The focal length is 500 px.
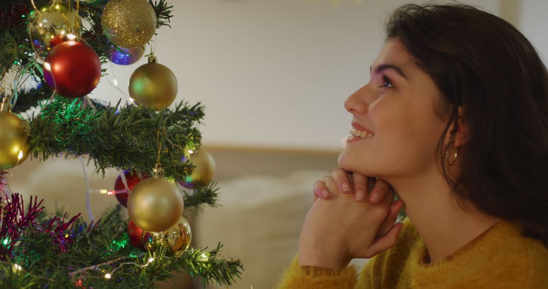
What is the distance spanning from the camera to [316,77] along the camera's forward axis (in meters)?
2.00

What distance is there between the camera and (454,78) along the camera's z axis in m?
0.91

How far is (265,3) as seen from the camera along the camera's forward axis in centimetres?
194

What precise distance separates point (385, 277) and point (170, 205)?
673 millimetres

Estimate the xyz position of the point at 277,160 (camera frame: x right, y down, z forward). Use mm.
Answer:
(13, 65, 2029)

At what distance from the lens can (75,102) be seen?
84 centimetres

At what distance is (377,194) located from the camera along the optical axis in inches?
41.1

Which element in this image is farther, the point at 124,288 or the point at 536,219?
the point at 536,219

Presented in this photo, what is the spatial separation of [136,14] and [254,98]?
1.23 metres

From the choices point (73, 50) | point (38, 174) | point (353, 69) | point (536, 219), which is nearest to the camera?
point (73, 50)

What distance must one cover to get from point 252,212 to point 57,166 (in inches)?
27.6

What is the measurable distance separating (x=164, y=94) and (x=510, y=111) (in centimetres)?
62

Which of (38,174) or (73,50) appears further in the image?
(38,174)

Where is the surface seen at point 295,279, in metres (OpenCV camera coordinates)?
(0.04, 0.27, 1.00)

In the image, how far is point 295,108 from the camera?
1998 millimetres

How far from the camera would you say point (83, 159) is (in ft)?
5.80

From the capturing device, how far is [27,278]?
0.64 meters

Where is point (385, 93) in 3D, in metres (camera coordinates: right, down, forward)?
(0.22, -0.10, 0.97)

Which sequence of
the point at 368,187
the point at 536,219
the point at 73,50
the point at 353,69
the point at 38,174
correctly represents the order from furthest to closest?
1. the point at 353,69
2. the point at 38,174
3. the point at 368,187
4. the point at 536,219
5. the point at 73,50

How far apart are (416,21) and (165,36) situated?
1125 millimetres

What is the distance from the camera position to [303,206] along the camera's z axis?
177 cm

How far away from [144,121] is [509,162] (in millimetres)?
647

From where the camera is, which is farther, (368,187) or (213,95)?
(213,95)
